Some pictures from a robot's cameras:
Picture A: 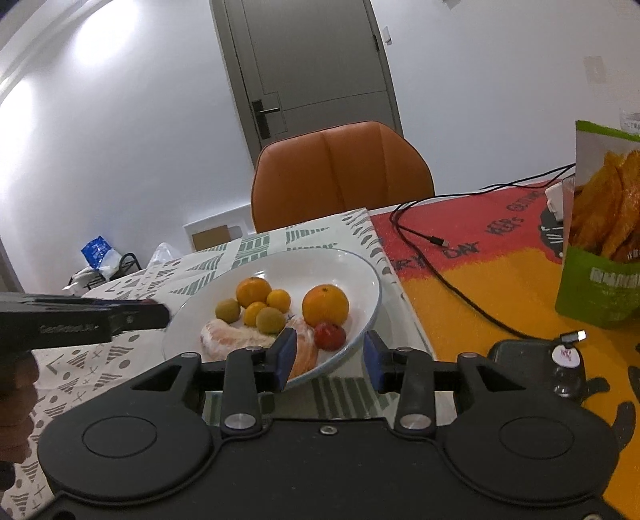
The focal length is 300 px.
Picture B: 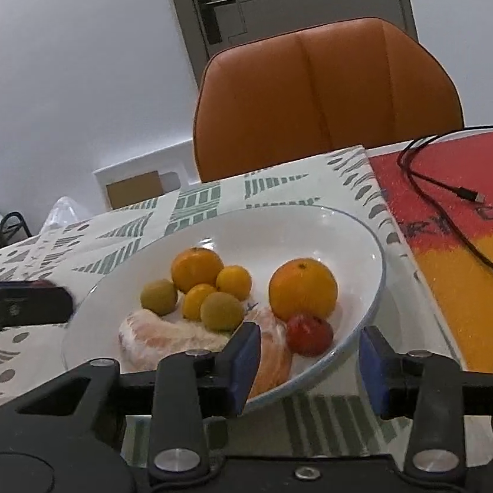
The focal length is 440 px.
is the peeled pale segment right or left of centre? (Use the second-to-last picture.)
Left.

